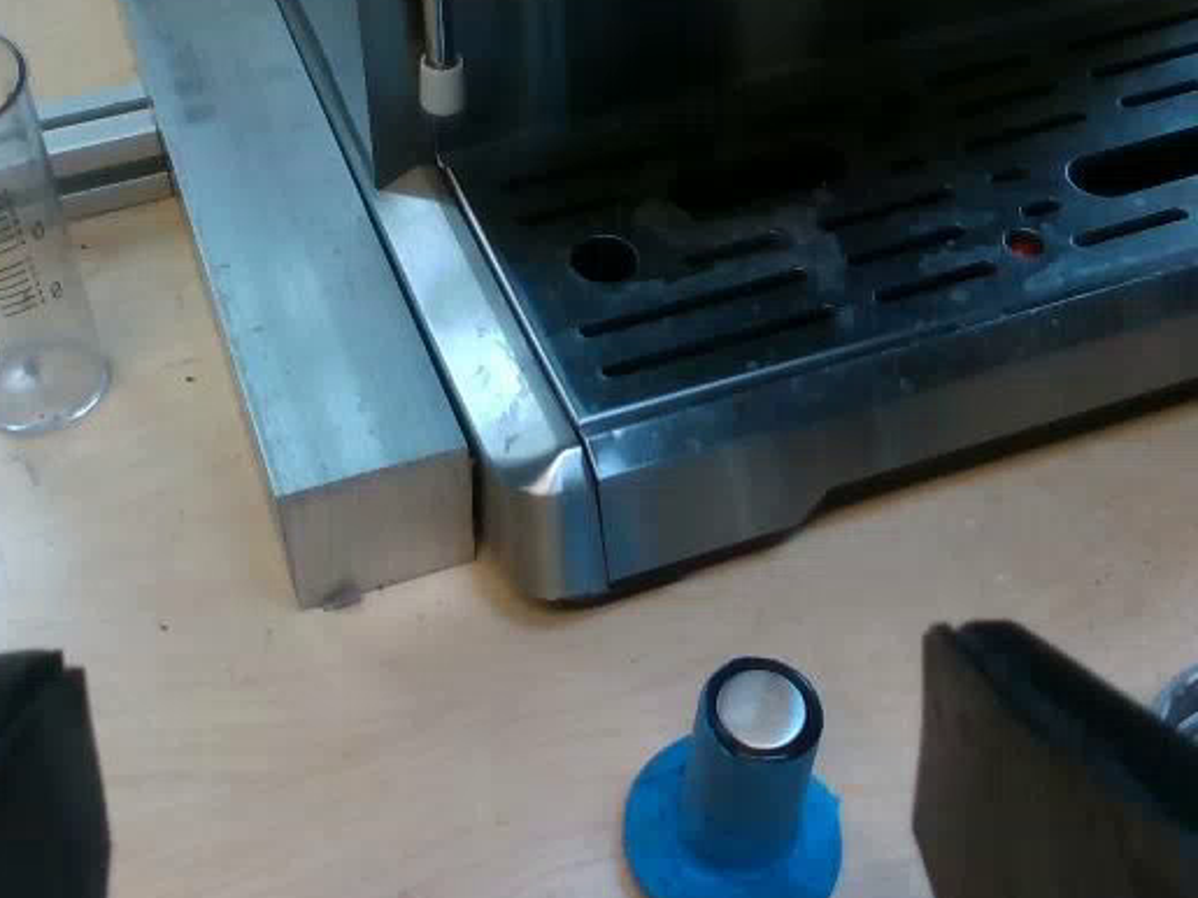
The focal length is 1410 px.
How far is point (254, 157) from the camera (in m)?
0.43
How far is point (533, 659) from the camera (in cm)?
37.6
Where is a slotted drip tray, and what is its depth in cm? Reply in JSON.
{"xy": [761, 236], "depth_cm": 39.7}
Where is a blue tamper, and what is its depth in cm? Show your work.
Location: (729, 822)
Edge pixels: (625, 822), (824, 787)
Span in the image = √((824 - 625)² + (822 - 787)²) = 202 px
True span ≈ 4.7 cm
Distance = focal length · true span / span in the image = 1410 · 4.7 / 202 = 32.8 cm
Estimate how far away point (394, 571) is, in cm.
38.6
